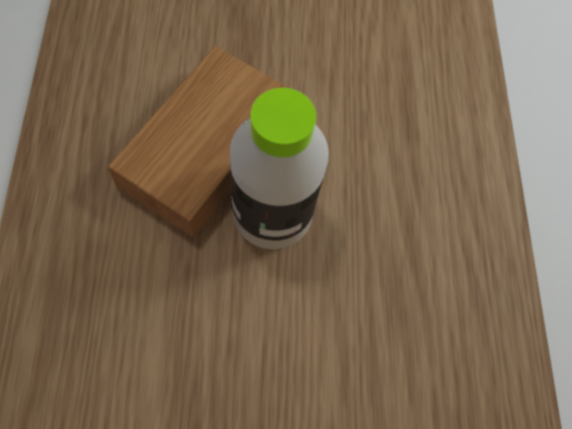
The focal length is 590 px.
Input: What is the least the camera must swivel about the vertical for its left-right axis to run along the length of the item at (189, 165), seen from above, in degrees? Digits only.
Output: 57
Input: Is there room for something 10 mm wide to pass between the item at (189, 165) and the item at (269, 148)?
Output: No.
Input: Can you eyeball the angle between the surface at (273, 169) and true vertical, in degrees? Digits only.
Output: 29
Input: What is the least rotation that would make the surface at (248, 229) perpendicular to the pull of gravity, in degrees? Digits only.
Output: 90
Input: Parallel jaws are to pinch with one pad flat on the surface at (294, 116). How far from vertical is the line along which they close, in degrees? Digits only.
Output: 0
